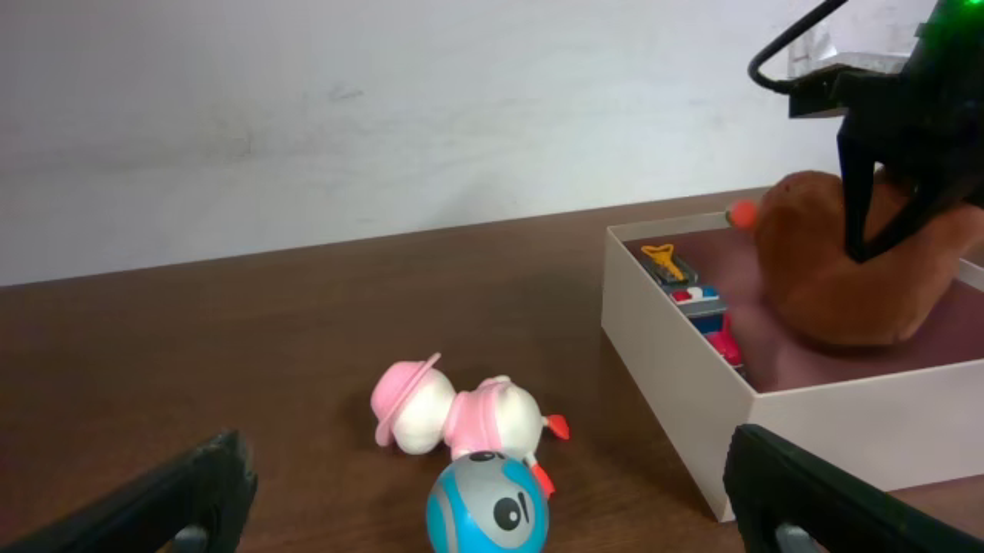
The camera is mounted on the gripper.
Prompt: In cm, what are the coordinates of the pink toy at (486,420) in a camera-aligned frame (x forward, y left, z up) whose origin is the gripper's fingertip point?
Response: (18.9, 0.4, -4.7)

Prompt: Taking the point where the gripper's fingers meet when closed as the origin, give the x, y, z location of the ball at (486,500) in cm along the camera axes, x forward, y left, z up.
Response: (12.5, 0.3, -6.5)

